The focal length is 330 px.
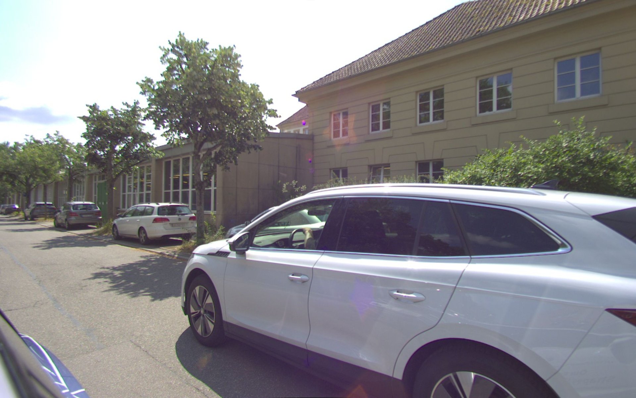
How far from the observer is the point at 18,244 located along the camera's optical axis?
1251 centimetres

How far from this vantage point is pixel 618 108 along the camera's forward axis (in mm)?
10484

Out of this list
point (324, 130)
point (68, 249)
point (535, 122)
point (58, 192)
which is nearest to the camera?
point (68, 249)

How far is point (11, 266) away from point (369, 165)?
13.9 meters

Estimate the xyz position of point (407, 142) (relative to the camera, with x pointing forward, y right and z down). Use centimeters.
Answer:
(1536, 440, -248)

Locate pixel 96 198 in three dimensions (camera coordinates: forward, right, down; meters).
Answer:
(30.06, -19.72, 0.04)

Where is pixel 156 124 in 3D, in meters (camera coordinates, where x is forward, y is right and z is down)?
(10.69, -5.06, -2.30)

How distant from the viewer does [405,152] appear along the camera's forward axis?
15428 mm

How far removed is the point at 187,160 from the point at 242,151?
43.6 ft

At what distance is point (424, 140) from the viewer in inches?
582

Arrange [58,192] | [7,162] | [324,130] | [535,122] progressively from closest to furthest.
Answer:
1. [535,122]
2. [324,130]
3. [7,162]
4. [58,192]

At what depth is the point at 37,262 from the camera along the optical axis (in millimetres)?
8556

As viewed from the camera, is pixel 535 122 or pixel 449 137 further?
pixel 449 137

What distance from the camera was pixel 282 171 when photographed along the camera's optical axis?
58.0 ft

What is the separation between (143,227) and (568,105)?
50.0 ft

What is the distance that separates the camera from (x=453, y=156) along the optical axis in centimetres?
1391

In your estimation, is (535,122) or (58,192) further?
(58,192)

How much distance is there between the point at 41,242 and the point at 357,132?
14786 mm

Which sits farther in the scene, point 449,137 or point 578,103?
point 449,137

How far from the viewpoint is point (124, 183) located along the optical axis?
2612 cm

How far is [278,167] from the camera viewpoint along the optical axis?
17.5 metres

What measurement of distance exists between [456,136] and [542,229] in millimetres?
13381

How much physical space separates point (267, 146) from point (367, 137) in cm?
510
